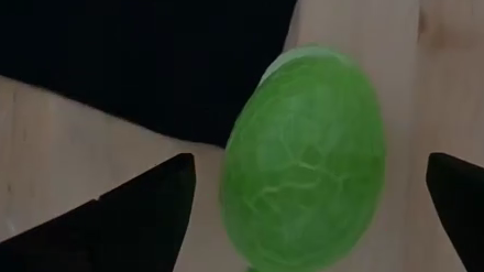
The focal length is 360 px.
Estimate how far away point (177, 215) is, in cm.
9.1
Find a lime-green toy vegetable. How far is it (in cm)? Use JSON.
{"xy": [305, 177], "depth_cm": 10.7}
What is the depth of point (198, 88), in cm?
13.8
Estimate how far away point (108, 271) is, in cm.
6.3
